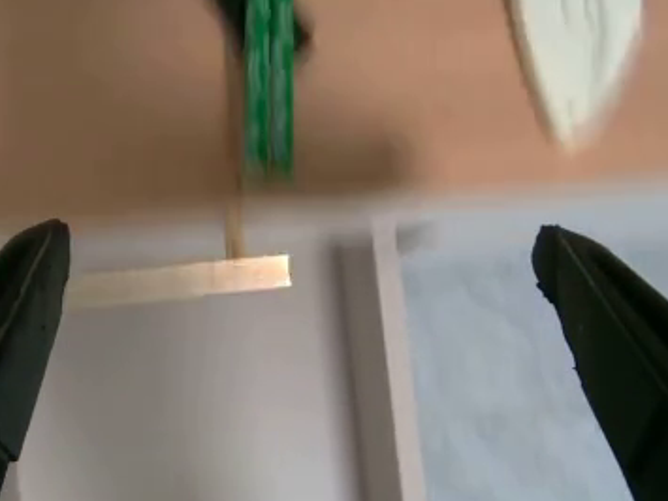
What is the direct line distance between the white spoon near column 571, row 14 and point column 350, row 181 in m?
0.105
What distance separates point column 275, row 196 from point column 249, row 328 in m?
0.415
Camera-wise, the white spoon near column 571, row 14 or point column 115, row 140, which is closer?
point column 115, row 140
Say the depth of point column 72, row 456. In m, please.
0.572
Between point column 420, row 136 and point column 249, row 328, what's closest to the camera?
point column 420, row 136
